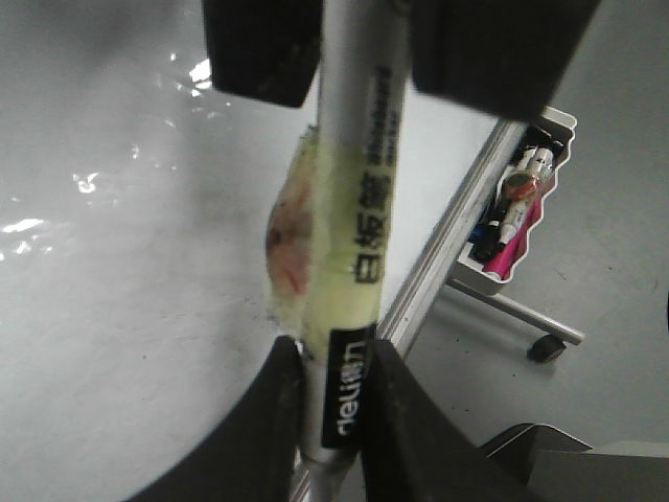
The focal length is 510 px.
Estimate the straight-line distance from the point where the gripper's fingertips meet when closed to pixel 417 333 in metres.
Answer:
0.117

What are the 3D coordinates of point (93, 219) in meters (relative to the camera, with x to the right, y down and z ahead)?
(-0.068, -0.003, 0.147)

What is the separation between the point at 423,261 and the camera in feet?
0.756

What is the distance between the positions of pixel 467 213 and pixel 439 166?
29 mm

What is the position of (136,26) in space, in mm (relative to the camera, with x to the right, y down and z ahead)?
(-60, -62, 158)

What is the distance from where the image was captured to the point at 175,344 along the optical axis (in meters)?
0.156

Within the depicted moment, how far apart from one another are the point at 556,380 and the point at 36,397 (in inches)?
43.66

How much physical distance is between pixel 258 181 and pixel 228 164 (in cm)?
1.2

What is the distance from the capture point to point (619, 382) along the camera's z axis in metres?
1.085

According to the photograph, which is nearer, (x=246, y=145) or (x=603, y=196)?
(x=246, y=145)

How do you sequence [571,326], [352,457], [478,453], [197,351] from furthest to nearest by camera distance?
[571,326] → [197,351] → [352,457] → [478,453]

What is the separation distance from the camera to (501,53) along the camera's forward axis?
7.8cm

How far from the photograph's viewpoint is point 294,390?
0.090m

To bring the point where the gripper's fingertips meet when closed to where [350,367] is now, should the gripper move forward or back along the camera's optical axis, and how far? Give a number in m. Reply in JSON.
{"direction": "back", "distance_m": 0.026}

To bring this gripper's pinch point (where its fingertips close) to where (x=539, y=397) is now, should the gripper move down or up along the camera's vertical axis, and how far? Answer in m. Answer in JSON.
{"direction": "down", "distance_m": 0.307}

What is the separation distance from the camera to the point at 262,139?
0.182 meters

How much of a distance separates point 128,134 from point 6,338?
0.210 ft

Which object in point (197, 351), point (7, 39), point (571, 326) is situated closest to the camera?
point (7, 39)

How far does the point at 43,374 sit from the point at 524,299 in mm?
1132

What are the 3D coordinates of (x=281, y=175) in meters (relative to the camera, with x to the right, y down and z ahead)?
(-0.019, -0.020, 0.186)

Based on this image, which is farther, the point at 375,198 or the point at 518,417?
the point at 518,417

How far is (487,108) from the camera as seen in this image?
0.084m

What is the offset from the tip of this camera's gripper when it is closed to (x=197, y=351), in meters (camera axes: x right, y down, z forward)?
(-0.042, 0.004, 0.043)

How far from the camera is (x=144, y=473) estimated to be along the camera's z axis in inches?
5.75

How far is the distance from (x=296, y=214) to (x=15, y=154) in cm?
8.9

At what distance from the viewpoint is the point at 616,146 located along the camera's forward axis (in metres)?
1.389
